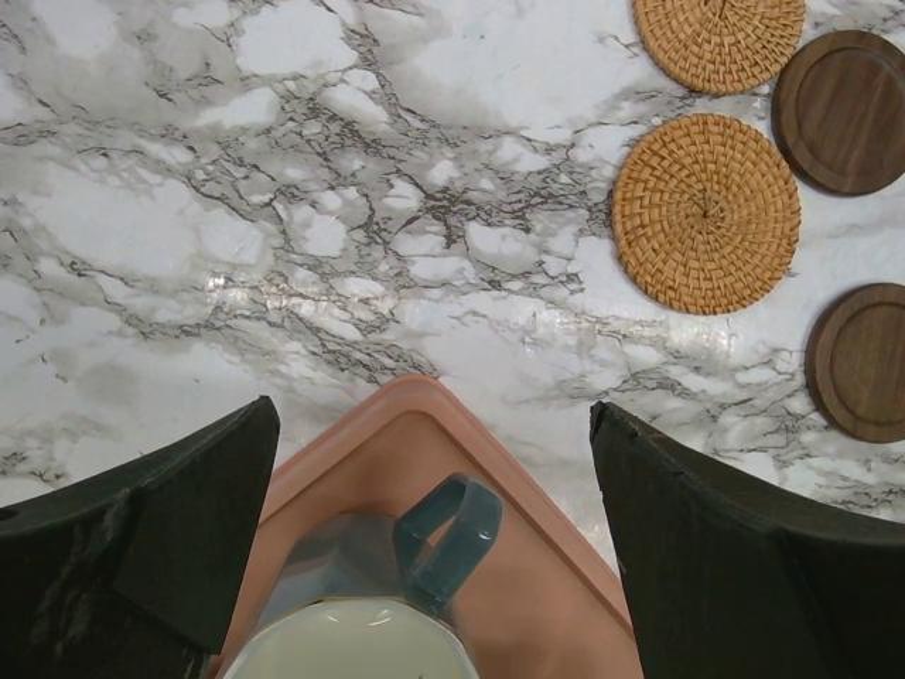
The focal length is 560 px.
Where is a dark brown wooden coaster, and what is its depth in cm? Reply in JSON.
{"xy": [840, 88], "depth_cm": 30.1}
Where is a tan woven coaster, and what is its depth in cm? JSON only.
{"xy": [704, 201], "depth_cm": 29.6}
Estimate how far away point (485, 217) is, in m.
0.29
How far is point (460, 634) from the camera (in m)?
0.17
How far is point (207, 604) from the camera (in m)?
0.11
